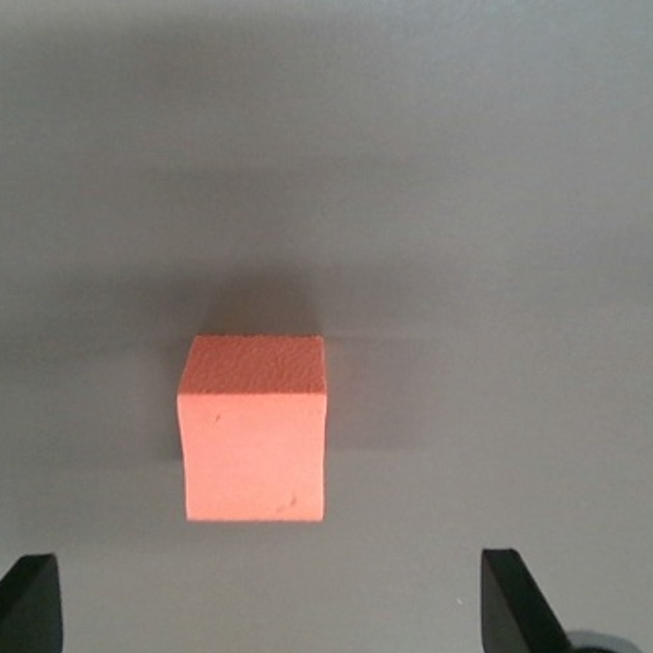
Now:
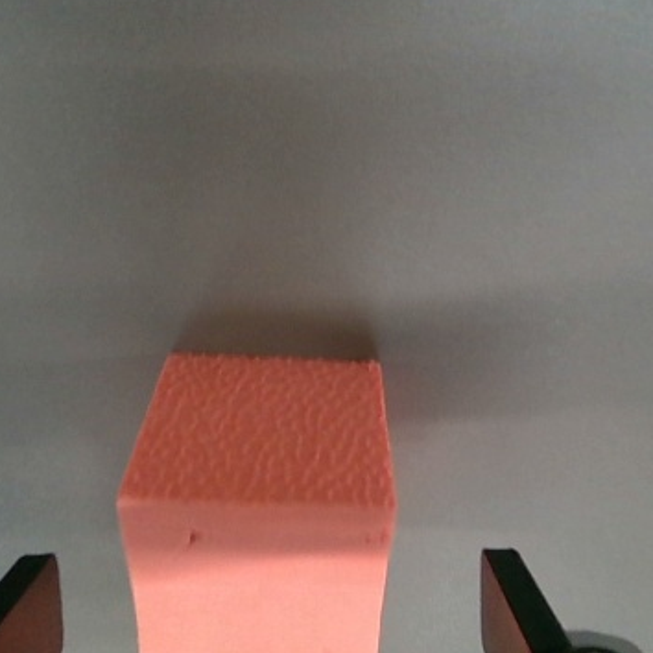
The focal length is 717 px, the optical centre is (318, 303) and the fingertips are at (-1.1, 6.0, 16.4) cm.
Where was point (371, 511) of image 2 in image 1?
[313, 397]
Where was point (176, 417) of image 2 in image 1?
[204, 362]
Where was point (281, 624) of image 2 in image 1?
[267, 472]
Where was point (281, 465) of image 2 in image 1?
[265, 380]
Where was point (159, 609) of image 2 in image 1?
[198, 465]
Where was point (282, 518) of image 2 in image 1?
[266, 403]
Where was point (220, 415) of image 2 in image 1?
[229, 361]
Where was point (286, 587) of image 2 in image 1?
[270, 446]
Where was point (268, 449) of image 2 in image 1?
[257, 374]
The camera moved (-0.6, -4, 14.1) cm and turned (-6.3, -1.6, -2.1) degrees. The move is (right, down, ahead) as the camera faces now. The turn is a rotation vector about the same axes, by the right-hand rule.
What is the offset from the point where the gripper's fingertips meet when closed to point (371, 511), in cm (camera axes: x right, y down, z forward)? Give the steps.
Same point in image 1: (313, 397)
Lens distortion: small
Without the rotation = (313, 397) rotated by (6.3, 1.6, 2.1) degrees = (331, 318)
Disparity in y = 318 - 511 = -193 px
Pixels from centre = 318 - 303 = 15 px
Depth = (focal length · move down - pixels from centre · move ahead) / disparity = (717 · (-4) - 15 · 14.1) / (-193) = (-2868 - 211.5) / (-193) = -3079.5 / (-193) = 16.0 cm
Right of the camera = (x - centre x) · depth / focal length = (371 - 318) · 16.0 / 717 = 1.2 cm
Down from the camera = (y - centre y) · depth / focal length = (511 - 303) · 16.0 / 717 = 4.6 cm
Offset = (right, down, depth) - fingertips = (1.2, 4.6, 16.0) - (-1.1, 6.0, 16.4) = (2.3, -1.4, -0.4) cm
Between the fingers? maybe
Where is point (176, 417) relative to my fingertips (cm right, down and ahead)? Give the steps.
Same point in image 1: (204, 362)
Lens distortion: small
Without the rotation = (204, 362) rotated by (6.3, 1.6, 2.1) degrees = (224, 279)
Disparity in y = 279 - 417 = -138 px
Pixels from centre = 279 - 303 = -24 px
Depth = (focal length · move down - pixels from centre · move ahead) / disparity = (717 · (-4) - (-24) · 14.1) / (-138) = (-2868 - (-338.4)) / (-138) = -2529.6 / (-138) = 18.3 cm
Right of the camera = (x - centre x) · depth / focal length = (176 - 318) · 18.3 / 717 = -3.6 cm
Down from the camera = (y - centre y) · depth / focal length = (417 - 303) · 18.3 / 717 = 2.9 cm
Offset = (right, down, depth) - fingertips = (-3.6, 2.9, 18.3) - (-1.1, 6.0, 16.4) = (-2.5, -3.1, 1.9) cm
Between the fingers? no
